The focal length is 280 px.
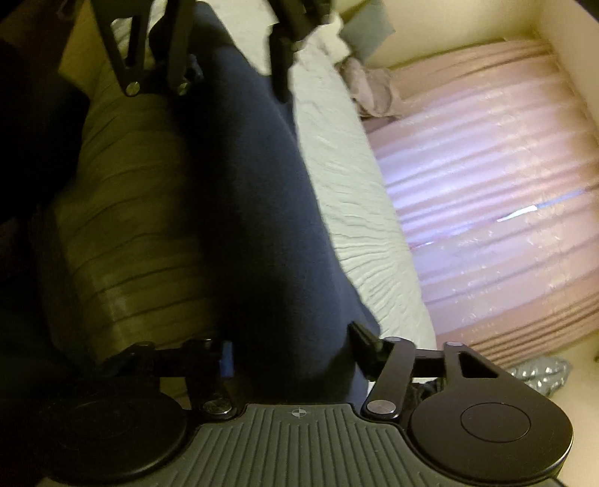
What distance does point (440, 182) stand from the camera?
1762 millimetres

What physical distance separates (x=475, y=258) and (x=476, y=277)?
0.127 m

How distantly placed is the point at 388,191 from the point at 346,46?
3.431ft

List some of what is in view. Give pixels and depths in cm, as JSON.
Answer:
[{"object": "pale pink cloth", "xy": [371, 90], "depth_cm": 167.4}]

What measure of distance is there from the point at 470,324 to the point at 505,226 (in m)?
0.725

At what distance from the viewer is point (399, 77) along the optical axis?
1.740 metres

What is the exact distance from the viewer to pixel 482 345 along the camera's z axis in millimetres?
1608

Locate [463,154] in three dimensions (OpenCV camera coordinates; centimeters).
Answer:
(117.2, -71.5, 165.6)

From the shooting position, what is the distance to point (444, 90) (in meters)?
1.623

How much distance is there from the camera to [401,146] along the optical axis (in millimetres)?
1833

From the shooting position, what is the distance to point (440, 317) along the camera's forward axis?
1787 millimetres

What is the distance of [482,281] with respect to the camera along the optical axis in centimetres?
165.7

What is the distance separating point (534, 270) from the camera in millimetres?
1464

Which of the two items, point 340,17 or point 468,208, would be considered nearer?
point 340,17

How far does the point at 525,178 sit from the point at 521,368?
134.4 cm

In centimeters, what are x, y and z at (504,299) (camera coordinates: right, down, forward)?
(144.0, 29.4, 156.7)

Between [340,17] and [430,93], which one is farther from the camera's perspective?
[430,93]
